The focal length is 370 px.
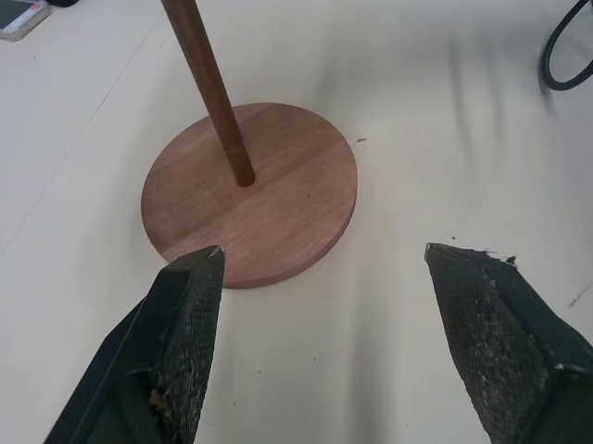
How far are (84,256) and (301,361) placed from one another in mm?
157

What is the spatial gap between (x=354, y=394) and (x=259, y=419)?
0.150 ft

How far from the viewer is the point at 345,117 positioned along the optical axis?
0.869 ft

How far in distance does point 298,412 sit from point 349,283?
0.069 metres

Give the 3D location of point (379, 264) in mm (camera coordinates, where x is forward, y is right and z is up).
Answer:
(203, 46, -22)

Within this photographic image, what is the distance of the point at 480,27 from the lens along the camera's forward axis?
0.969 ft

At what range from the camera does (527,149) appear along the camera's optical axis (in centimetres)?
22.9

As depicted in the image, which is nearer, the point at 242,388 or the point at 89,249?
the point at 242,388

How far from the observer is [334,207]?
216mm

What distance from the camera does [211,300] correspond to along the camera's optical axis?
0.295ft

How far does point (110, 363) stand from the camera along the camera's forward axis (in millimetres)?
60

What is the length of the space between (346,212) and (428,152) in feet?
0.243

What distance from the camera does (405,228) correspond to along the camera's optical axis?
0.212m

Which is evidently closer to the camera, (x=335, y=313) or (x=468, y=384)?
(x=468, y=384)

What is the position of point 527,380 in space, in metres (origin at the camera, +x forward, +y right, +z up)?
(0.062, 0.039, -0.027)

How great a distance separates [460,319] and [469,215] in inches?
5.70

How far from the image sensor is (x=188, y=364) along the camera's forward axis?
7.0cm

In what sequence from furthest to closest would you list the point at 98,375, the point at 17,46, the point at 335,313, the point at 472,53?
1. the point at 17,46
2. the point at 472,53
3. the point at 335,313
4. the point at 98,375

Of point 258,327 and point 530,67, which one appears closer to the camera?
point 258,327

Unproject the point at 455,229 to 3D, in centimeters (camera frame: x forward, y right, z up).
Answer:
(20.7, 9.0, -0.3)

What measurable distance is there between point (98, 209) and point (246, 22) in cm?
22.5

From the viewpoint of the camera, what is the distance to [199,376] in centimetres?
7.6

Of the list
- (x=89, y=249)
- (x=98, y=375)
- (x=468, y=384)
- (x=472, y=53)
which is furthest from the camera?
(x=472, y=53)
